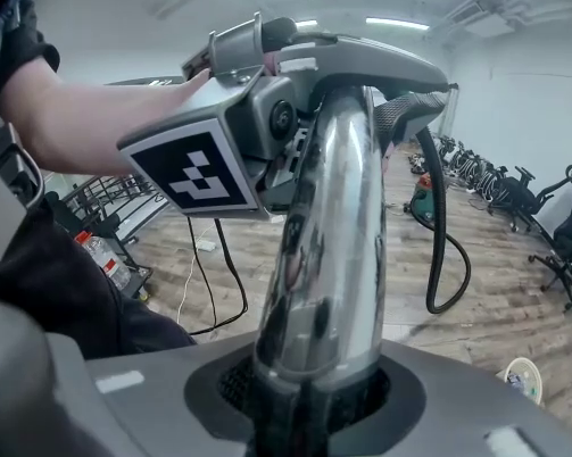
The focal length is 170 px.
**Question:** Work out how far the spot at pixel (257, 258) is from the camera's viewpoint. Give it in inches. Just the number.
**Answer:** 52.5

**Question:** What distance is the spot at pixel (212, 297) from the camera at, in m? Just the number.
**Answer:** 1.099

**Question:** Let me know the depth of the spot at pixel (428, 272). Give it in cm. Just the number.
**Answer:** 93.7

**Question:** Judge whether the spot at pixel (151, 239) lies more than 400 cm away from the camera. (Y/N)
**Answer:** N

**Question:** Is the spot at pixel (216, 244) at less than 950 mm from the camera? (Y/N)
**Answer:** N

